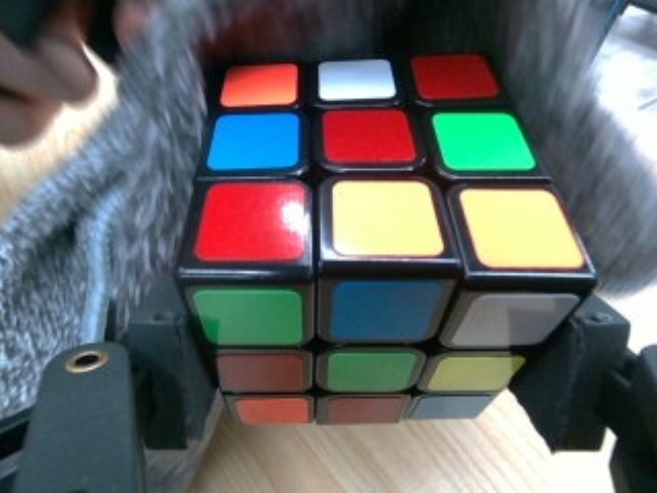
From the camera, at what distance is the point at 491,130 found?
81mm

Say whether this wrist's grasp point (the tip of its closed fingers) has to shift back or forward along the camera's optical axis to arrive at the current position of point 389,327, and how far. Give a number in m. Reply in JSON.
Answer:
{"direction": "back", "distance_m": 0.039}

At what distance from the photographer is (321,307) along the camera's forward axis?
0.069 metres

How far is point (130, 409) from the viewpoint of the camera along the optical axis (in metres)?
0.055

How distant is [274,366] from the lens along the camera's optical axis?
0.273 ft

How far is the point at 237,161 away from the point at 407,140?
0.030 meters

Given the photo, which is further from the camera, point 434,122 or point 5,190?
point 5,190

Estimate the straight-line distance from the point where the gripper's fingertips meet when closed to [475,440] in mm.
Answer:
117

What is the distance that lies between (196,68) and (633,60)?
112.94 inches

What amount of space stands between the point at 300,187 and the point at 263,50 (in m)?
0.041

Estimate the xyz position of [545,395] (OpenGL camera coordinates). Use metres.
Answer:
(0.039, -0.027, -0.082)

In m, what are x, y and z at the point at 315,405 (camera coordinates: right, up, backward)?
(-0.003, -0.035, -0.097)

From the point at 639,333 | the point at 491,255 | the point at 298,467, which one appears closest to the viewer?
the point at 491,255

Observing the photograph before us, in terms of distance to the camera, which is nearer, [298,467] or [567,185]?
[567,185]

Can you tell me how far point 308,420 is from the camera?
0.345 ft

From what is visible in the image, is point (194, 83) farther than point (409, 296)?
Yes

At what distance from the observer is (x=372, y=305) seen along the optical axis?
0.226 feet

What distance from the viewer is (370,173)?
0.245 ft

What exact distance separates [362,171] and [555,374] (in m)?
0.049

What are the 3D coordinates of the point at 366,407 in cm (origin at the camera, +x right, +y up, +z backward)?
(0.8, -3.5, -9.8)

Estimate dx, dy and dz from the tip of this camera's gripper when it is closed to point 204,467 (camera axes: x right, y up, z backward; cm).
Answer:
(-5.3, -7.6, -5.2)

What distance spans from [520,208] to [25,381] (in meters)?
0.156

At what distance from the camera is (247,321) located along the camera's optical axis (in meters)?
0.071

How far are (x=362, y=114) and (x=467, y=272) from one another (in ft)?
0.120

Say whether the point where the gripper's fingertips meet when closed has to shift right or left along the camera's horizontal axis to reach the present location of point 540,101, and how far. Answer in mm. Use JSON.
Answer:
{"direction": "right", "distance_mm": 40}

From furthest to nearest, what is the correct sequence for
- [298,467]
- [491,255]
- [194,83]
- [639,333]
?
[639,333], [298,467], [194,83], [491,255]

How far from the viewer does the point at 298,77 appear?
0.092 m
